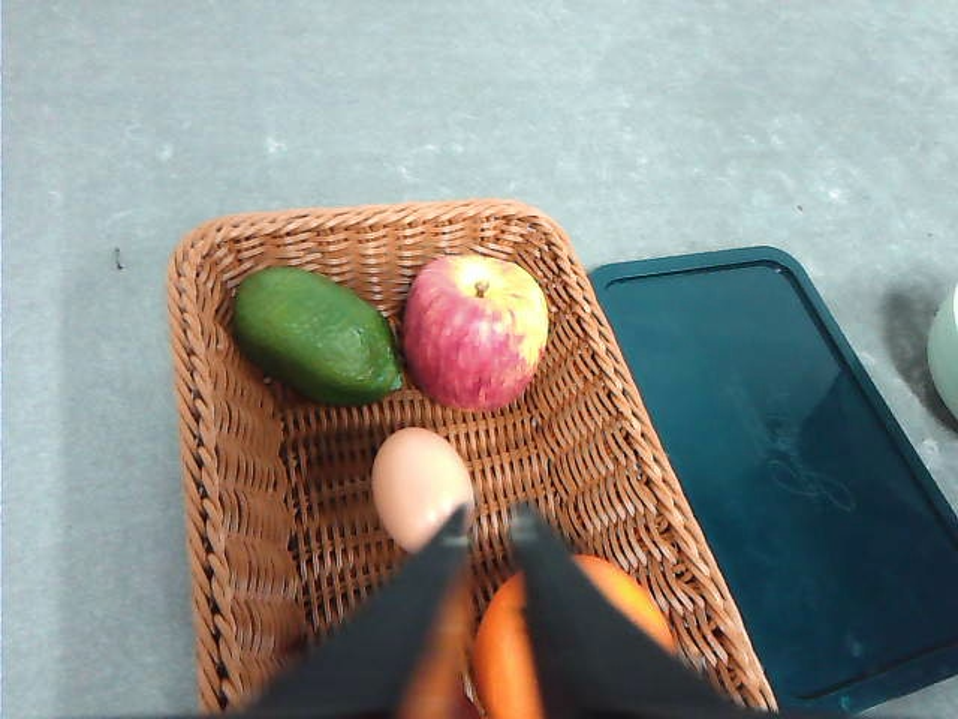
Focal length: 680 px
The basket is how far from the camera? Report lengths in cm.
30.1
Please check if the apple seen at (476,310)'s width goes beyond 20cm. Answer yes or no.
no
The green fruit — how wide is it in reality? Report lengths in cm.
5.2
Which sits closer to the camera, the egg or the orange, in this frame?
orange
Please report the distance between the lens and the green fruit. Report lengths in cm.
30.3
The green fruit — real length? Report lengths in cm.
8.5
